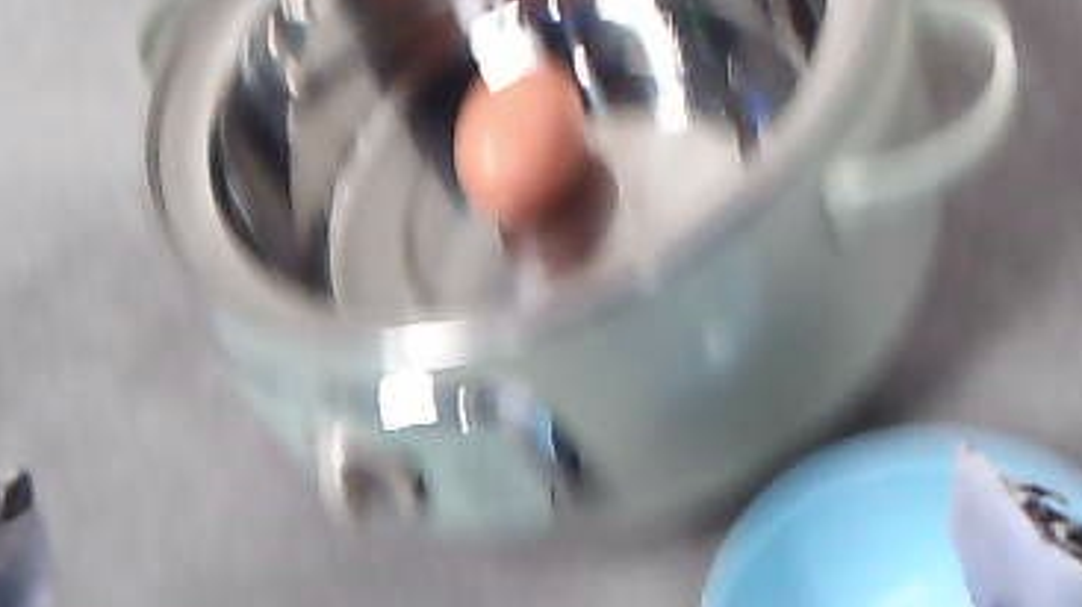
I'd like to know the width of the brown egg at (520, 131). Tell me briefly.
Answer: Somewhere near 0.045 m.
